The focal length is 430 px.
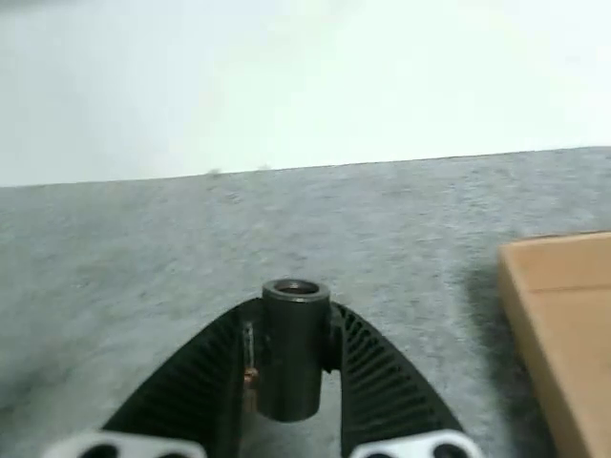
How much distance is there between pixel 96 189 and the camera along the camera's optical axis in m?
0.515

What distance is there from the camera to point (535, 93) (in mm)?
381

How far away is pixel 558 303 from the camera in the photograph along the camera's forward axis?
254 millimetres

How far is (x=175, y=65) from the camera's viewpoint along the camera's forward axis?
42.9 centimetres

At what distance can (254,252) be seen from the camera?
353 mm

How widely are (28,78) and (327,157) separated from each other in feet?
1.102

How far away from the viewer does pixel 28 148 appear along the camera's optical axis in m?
0.526

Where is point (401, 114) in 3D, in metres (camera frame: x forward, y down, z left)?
(0.414, -0.111, -0.081)

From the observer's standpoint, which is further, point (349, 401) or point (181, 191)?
point (181, 191)

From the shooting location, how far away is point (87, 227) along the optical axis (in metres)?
0.440

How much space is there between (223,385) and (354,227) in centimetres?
27.2

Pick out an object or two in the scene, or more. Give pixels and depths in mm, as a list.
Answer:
- dark cylindrical metal sleeve (291,358): 116 mm

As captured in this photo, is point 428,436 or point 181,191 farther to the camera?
point 181,191

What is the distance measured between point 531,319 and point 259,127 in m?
0.332

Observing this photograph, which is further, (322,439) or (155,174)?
(155,174)

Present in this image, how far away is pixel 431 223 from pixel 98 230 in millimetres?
321

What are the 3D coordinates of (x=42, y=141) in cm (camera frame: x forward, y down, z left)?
(51.5, -10.5, 32.7)

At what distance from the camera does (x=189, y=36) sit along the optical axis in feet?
1.345
